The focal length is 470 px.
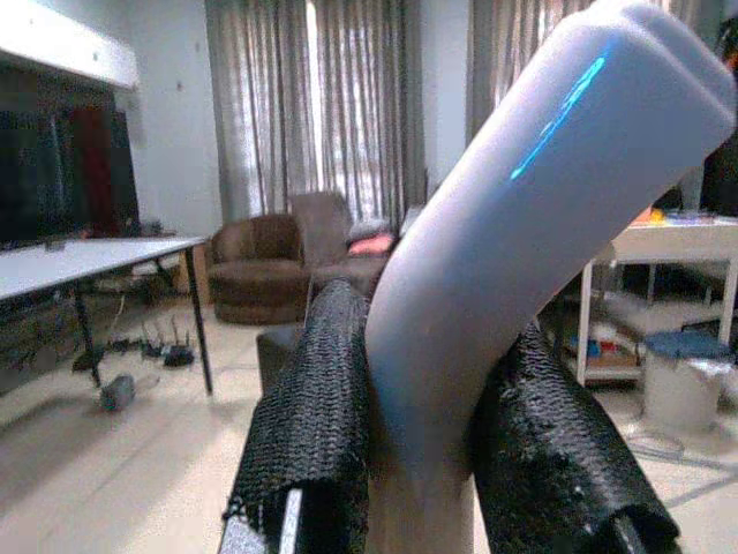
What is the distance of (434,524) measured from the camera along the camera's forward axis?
7.8 cm

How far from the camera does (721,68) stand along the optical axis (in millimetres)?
65

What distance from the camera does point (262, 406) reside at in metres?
0.063

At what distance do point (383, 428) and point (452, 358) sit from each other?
0.056 feet

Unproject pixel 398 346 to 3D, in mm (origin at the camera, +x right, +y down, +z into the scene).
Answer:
(4, 11, 68)

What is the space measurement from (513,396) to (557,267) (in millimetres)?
18

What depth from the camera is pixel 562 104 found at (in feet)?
0.200

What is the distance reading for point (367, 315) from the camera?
8.2 cm

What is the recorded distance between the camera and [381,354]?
0.070 meters

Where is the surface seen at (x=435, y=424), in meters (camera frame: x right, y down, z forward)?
(0.010, 0.023, 0.071)

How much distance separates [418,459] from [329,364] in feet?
0.073

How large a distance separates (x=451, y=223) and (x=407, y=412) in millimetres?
29

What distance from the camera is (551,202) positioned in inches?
2.39

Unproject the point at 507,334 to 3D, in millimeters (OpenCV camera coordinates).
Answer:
(20, 9, 67)

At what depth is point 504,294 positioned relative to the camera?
0.063 m

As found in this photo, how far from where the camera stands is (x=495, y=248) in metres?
0.062
